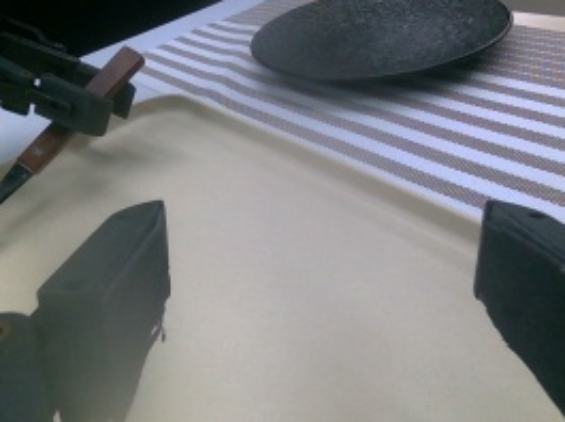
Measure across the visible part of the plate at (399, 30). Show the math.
Physical size ~ 20.0 cm
Opposite edges: (252, 51), (509, 14)
Size in the image = sqrt((509 - 252)**2 + (51 - 14)**2) = 260 px
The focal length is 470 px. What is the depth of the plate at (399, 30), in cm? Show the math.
Distance from the camera = focal length * physical size / size in the image = 470 * 20.0 / 260 = 36.2 cm
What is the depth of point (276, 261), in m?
0.212
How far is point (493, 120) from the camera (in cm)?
27.9
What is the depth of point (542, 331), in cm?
8.0
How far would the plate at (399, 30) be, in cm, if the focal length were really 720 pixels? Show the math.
Distance from the camera = focal length * physical size / size in the image = 720 * 20.0 / 260 = 55.4 cm
